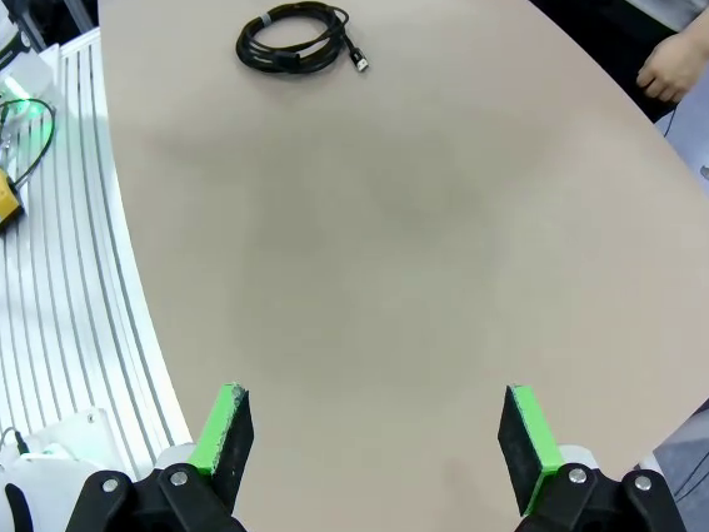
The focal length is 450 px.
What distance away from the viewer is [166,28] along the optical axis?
55.0 cm

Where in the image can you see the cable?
(294, 35)

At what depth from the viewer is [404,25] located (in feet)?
1.72

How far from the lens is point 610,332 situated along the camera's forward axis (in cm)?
36.0

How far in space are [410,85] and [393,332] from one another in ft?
0.92

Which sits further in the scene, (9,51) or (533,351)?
(9,51)

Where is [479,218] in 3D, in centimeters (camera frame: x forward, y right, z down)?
(40.9, 11.6, -4.5)

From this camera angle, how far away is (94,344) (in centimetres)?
52.3

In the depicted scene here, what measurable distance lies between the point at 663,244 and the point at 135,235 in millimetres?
539

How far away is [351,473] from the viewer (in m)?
0.32

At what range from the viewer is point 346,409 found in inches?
13.55

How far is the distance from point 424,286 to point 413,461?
146mm

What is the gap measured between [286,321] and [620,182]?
1.221 ft

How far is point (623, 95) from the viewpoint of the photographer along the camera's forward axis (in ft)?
1.56

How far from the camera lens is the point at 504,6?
54.4 centimetres

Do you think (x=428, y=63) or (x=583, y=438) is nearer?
(x=583, y=438)

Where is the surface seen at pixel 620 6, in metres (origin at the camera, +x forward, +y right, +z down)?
(0.553, 0.424, -0.421)
